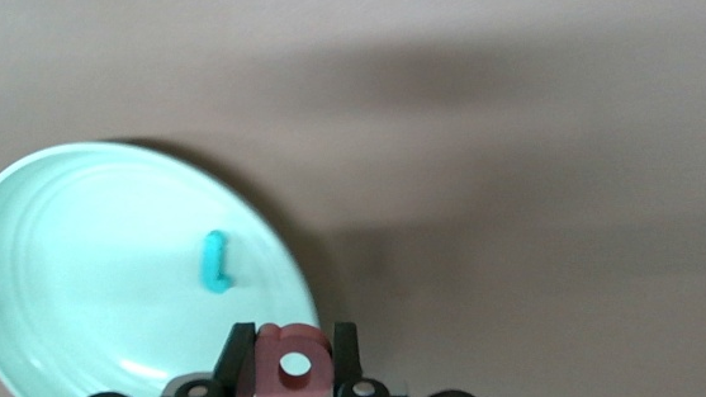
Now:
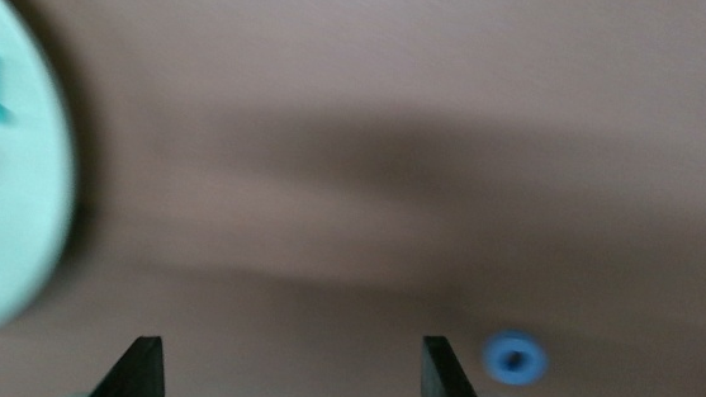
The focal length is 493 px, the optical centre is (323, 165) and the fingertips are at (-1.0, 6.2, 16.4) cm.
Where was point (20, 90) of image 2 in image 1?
[246, 255]
